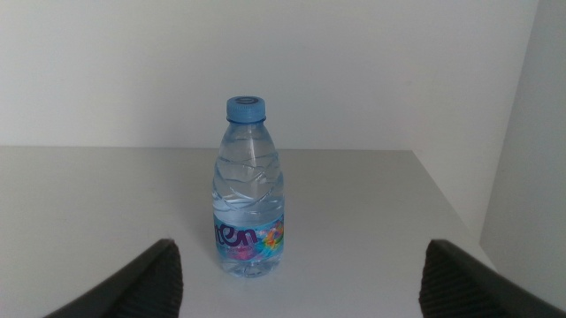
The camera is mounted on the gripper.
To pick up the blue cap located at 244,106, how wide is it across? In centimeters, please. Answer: Close to 3.1 centimeters.
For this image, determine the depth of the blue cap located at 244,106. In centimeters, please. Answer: 32.0 centimeters from the camera.
